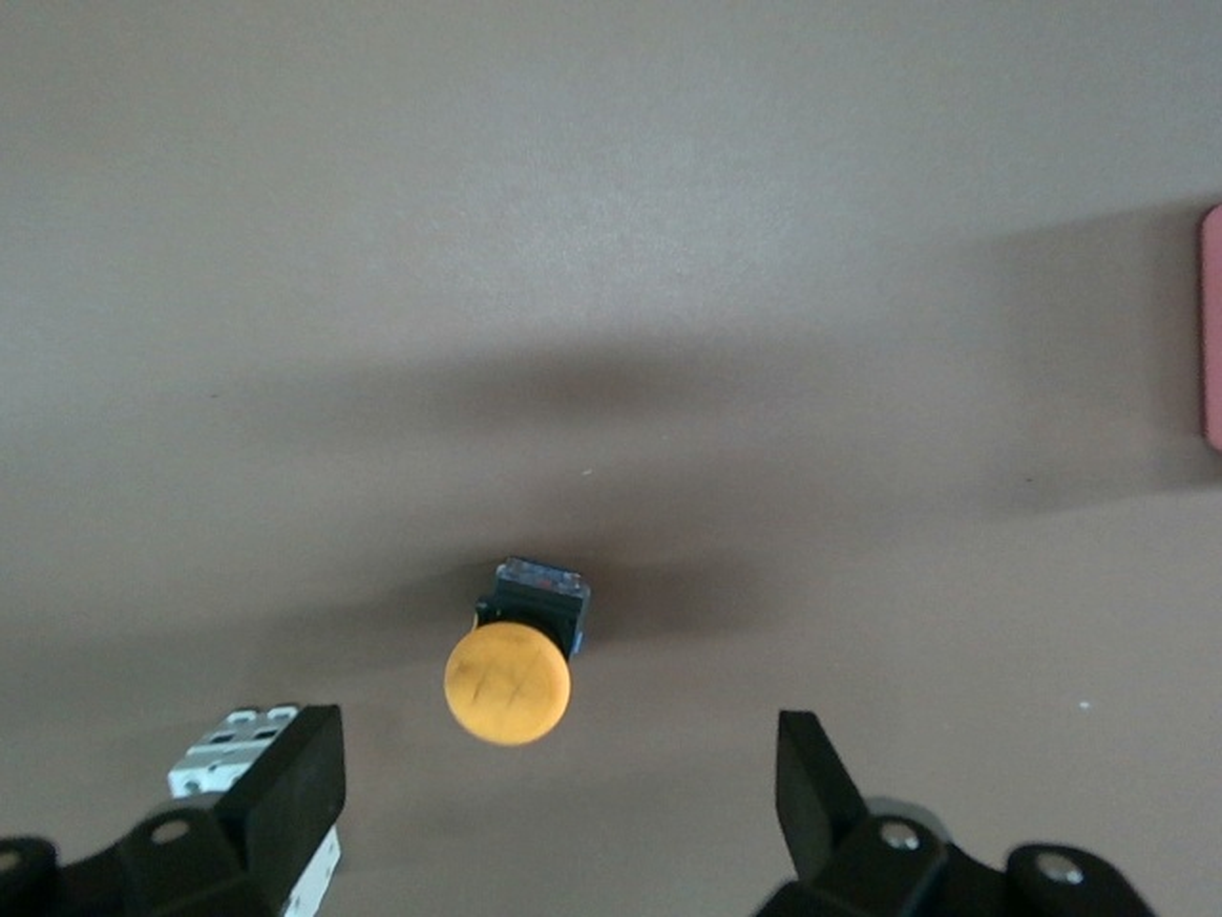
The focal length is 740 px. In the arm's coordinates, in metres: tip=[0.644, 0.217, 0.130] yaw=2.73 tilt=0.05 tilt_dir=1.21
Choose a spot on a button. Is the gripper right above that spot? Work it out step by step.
Button: pixel (508, 682)
Where the gripper would land: (584, 553)
Gap right in the picture ≈ -0.022 m
Gap up in the picture ≈ -0.017 m
Picture right, in the arm's axes = (cos(yaw), sin(yaw)) = (cos(2.73), sin(2.73)) = (-0.916, 0.400)
Picture up, in the arm's axes = (-sin(yaw), cos(yaw)) = (-0.400, -0.916)
Move = gap right × picture right + gap up × picture up = -0.022 × (-0.916, 0.400) + (-0.017) × (-0.400, -0.916) = (0.027, 0.007) m
Goal = tip + move = (0.644, 0.217) + (0.027, 0.007) = (0.671, 0.224) m
Length of the move = √(0.027² + 0.007²) = 0.028 m
Lined up (within 0.02 m)? 0.028 ≥ 0.02, so no
